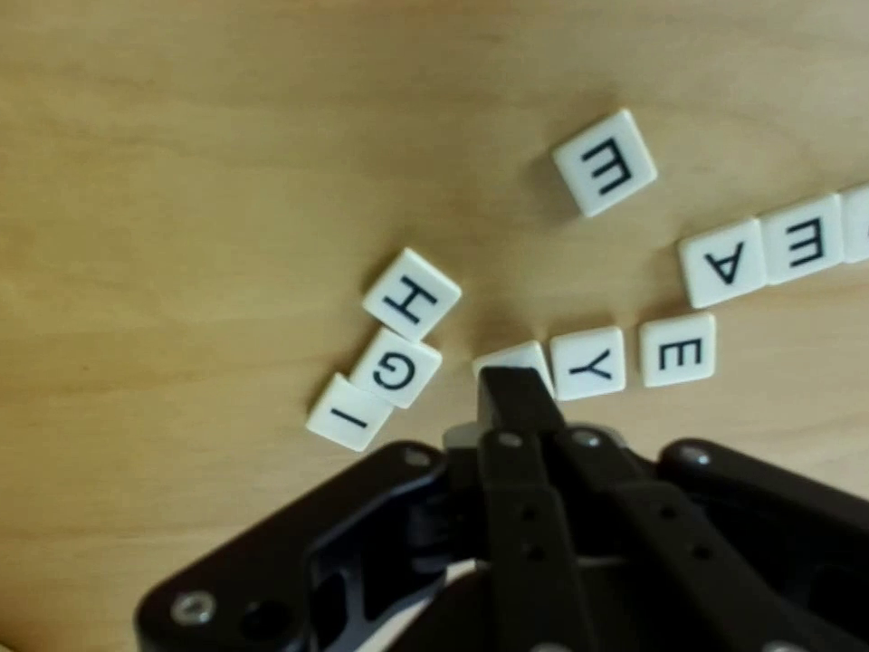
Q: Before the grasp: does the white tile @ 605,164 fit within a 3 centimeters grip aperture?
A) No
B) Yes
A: B
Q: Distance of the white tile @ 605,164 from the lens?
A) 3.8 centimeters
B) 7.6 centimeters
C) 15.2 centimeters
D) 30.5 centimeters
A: C
